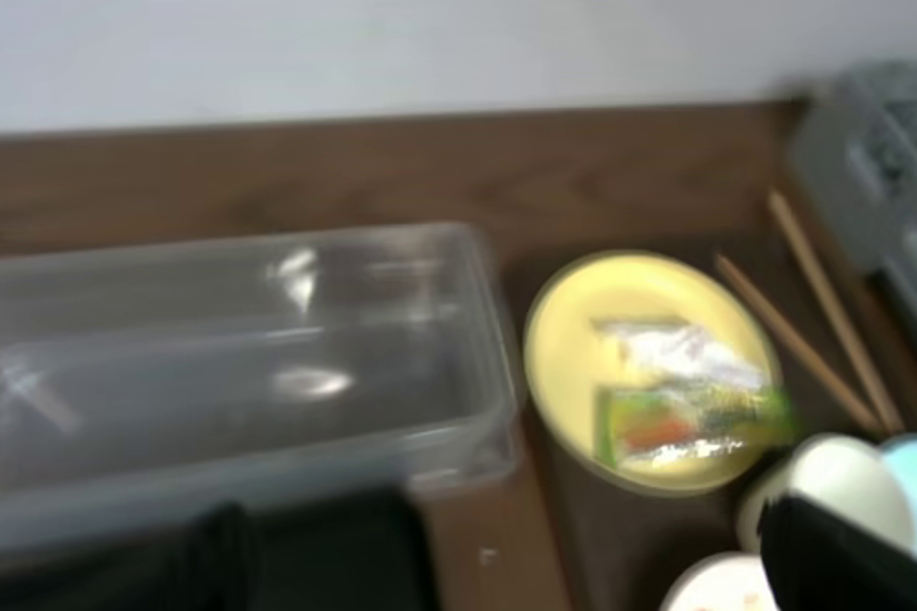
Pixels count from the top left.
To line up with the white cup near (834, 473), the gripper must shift right.
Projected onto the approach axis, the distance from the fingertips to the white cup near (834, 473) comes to 20 centimetres.
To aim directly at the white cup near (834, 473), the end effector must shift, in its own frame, down.
